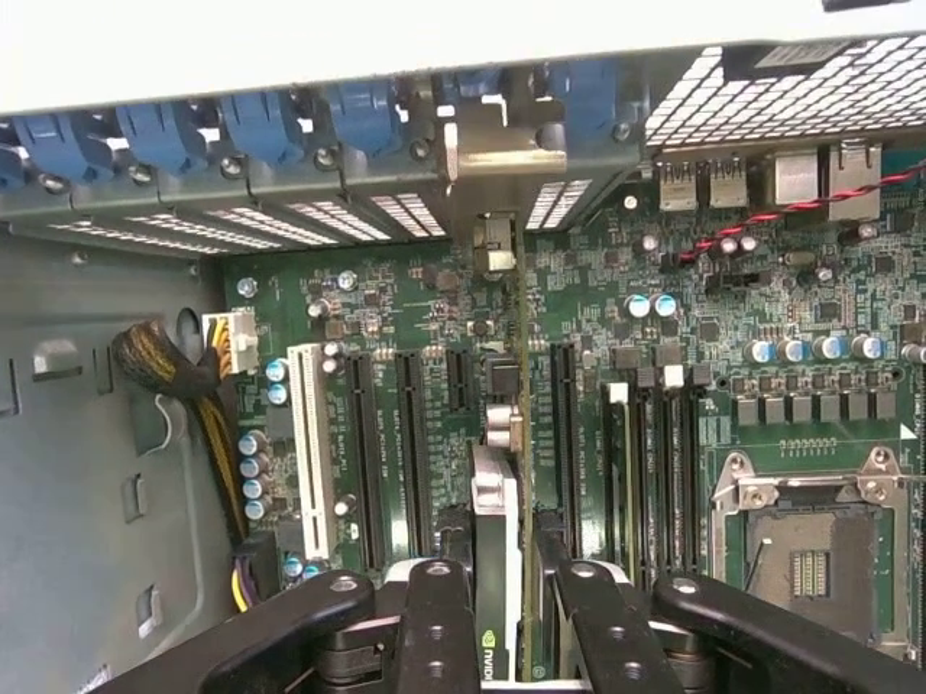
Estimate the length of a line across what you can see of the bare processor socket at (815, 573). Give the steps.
Actual span: about 4.7 cm
Edges: (755, 572), (873, 574)
Span in pixels = sqrt((873 - 755)^2 + (574 - 572)^2) = 118 px
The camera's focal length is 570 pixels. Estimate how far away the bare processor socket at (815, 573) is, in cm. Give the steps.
Depth = focal length * actual span / span in pixels = 570 * 4.7 / 118 = 22.7 cm
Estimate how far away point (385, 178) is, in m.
0.12
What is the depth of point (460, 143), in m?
0.12
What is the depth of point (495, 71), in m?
0.11
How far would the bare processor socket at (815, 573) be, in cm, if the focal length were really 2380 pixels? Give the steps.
Depth = focal length * actual span / span in pixels = 2380 * 4.7 / 118 = 94.8 cm
